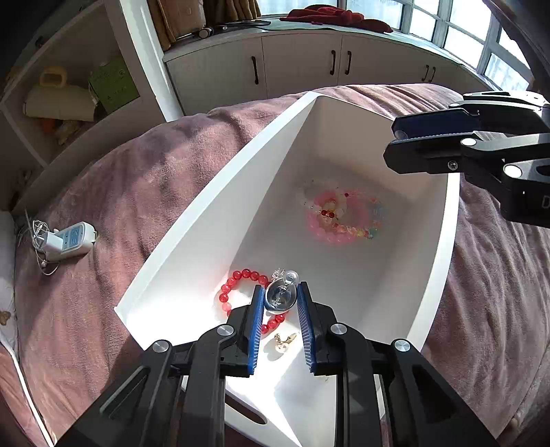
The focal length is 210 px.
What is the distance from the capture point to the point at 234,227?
7.53 inches

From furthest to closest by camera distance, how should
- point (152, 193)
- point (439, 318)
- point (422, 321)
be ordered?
point (152, 193) > point (439, 318) > point (422, 321)

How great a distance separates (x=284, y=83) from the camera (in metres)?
0.718

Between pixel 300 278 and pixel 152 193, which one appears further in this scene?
pixel 152 193

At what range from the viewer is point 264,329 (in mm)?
192

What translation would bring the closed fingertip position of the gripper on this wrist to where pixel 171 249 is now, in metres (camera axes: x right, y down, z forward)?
(-0.072, -0.026, 0.001)

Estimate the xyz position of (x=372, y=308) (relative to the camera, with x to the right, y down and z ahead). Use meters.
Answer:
(0.098, 0.073, 0.194)

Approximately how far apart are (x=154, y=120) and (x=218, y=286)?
17.09 inches

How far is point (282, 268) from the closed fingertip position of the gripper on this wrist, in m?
0.091

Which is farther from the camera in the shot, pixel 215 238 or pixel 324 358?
pixel 215 238

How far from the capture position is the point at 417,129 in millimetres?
98

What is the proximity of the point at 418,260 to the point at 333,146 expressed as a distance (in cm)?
17.9

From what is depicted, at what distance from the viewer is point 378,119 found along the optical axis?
18.0 cm

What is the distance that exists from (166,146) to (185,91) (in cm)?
52.5

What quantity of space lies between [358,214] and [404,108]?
1.013 feet

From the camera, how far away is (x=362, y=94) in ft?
1.179

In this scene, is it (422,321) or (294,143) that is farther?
(294,143)

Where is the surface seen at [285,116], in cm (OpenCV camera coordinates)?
(0.8, -11.6, 17.9)

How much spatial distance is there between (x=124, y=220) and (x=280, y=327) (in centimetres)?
26.1

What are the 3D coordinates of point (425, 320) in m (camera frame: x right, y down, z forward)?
(0.089, 0.050, 0.097)

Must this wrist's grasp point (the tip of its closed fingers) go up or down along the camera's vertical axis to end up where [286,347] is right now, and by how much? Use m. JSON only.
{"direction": "down", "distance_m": 0.072}

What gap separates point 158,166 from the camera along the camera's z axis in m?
0.284

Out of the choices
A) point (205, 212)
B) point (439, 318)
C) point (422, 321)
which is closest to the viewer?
point (422, 321)

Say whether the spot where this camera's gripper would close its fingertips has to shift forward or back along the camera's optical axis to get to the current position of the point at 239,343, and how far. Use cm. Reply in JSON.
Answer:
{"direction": "back", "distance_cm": 5.4}

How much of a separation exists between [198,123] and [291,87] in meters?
0.642

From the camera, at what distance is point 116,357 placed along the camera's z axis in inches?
6.87

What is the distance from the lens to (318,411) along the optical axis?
152 mm
